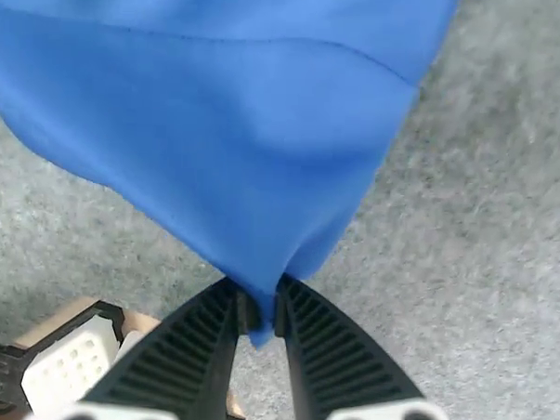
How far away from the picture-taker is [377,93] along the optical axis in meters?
0.175

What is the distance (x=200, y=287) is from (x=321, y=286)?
0.066 metres

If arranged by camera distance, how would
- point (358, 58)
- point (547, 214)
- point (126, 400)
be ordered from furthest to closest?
point (547, 214) → point (358, 58) → point (126, 400)

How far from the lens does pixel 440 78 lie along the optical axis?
191mm

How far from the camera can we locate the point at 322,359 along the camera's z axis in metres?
0.094

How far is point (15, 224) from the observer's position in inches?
8.39

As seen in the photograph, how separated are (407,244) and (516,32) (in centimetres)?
10.9

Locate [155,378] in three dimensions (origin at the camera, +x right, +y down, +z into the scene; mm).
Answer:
(-25, 34, 86)

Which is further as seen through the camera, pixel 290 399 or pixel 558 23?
pixel 290 399

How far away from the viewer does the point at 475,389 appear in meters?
0.257

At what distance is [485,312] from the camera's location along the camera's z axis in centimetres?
23.8

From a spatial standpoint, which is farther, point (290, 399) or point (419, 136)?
point (290, 399)

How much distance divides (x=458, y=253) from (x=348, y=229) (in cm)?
6.1

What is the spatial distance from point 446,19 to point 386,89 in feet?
0.127

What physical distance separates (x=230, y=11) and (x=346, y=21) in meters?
0.047

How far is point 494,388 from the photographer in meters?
0.258

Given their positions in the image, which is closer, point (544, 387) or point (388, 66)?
point (388, 66)

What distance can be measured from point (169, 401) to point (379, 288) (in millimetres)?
167

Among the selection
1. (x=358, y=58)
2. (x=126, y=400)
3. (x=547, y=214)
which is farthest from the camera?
(x=547, y=214)

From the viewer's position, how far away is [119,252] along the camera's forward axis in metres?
0.220

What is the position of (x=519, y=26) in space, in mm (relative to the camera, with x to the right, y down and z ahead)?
(104, -80, 183)

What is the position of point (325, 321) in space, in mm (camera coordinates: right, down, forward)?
(12, 28, 107)

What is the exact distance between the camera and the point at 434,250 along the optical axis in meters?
0.223
